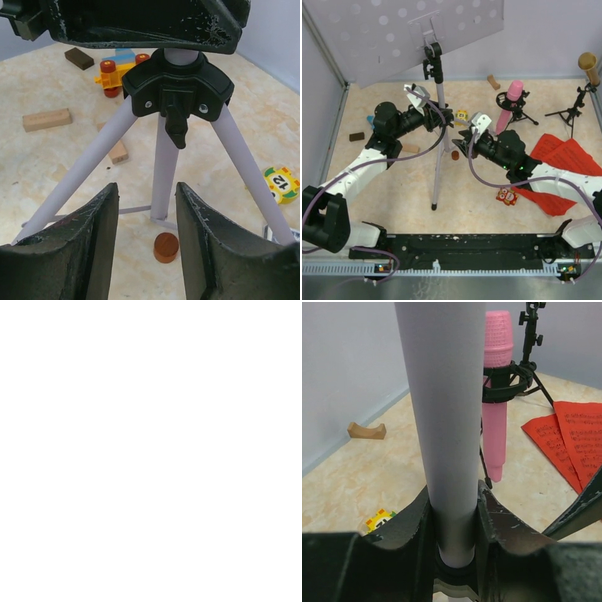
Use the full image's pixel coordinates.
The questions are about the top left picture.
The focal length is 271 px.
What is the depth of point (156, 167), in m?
0.237
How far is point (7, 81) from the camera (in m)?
0.515
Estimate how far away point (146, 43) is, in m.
0.128
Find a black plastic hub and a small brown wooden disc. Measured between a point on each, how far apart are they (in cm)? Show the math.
Black plastic hub: pixel (179, 88), depth ~ 14.4 cm
Small brown wooden disc: pixel (167, 246), depth ~ 31.3 cm
Gap across the image ~ 14.3 cm
Depth gap = 31.3 - 14.4 = 16.9 cm
Distance = sqrt(gap across the image**2 + depth gap**2) = sqrt(14.3**2 + 16.9**2) = 22.1 cm
